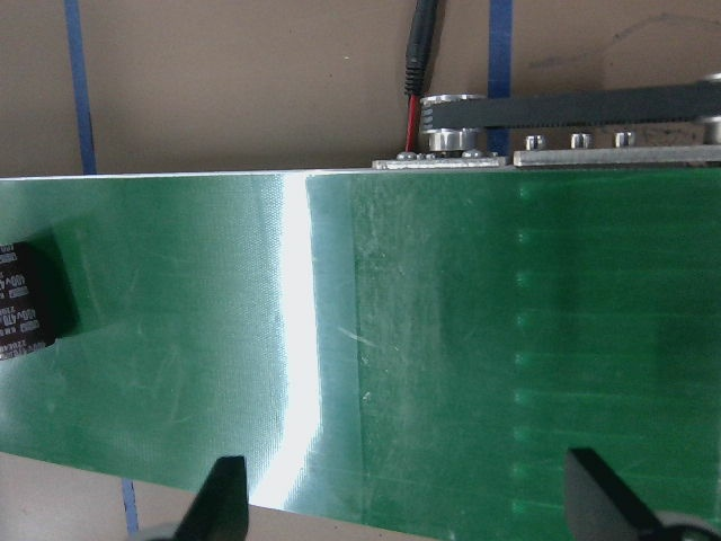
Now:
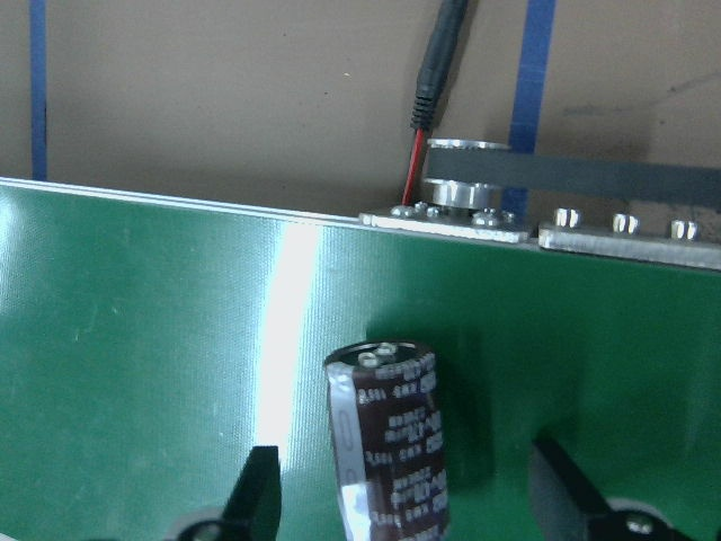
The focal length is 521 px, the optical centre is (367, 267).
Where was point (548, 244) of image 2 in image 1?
[520, 162]
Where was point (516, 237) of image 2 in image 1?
[496, 161]
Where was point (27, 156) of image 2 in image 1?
[78, 162]
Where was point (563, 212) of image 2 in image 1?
[531, 138]
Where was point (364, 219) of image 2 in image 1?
[376, 165]
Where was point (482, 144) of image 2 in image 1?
[464, 96]
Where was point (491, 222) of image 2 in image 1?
[477, 154]
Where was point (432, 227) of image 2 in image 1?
[430, 163]
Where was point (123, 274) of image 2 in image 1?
[185, 239]
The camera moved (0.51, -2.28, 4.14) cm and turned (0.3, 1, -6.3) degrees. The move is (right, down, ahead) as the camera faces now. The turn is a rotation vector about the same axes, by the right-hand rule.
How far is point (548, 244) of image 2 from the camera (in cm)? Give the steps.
In image 1: (520, 162)
Lens distortion: small
Without the rotation = (520, 162) rotated by (-0.3, -1, 6.3) degrees = (520, 182)
Parallax in y = 182 - 244 = -62 px
Pixels from centre = 182 - 267 = -85 px
Depth = (focal length * move down - pixels from centre * move ahead) / parallax = (521 * (-2.28) - (-85) * 4.14) / (-62) = (-1187.88 - (-351.9)) / (-62) = -835.98 / (-62) = 13.5 cm
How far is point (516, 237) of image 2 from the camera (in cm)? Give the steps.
In image 1: (496, 161)
Lens distortion: small
Without the rotation = (496, 161) rotated by (-0.3, -1, 6.3) degrees = (497, 178)
Parallax in y = 178 - 237 = -59 px
Pixels from centre = 178 - 267 = -89 px
Depth = (focal length * move down - pixels from centre * move ahead) / parallax = (521 * (-2.28) - (-89) * 4.14) / (-59) = (-1187.88 - (-368.46)) / (-59) = -819.42 / (-59) = 13.9 cm
